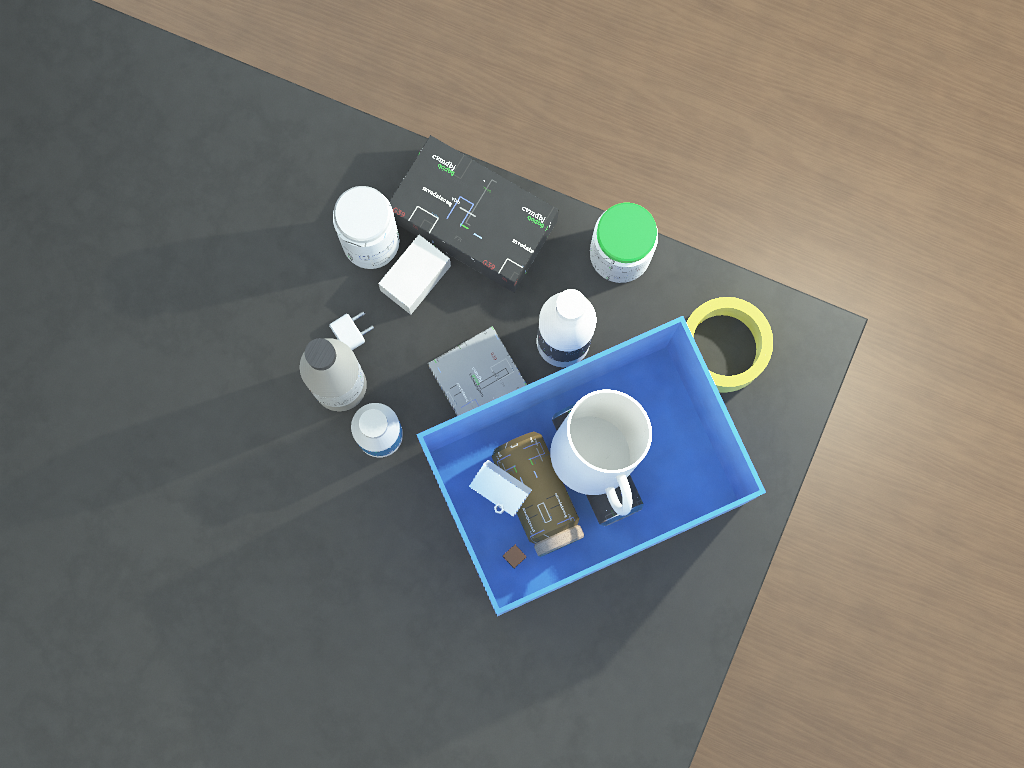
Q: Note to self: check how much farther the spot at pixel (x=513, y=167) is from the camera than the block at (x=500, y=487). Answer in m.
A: 0.92 meters
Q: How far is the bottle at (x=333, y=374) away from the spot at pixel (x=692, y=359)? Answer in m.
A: 0.37 meters
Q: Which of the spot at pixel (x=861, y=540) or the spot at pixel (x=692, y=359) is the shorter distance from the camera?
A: the spot at pixel (x=692, y=359)
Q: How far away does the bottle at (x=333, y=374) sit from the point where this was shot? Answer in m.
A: 1.87 meters
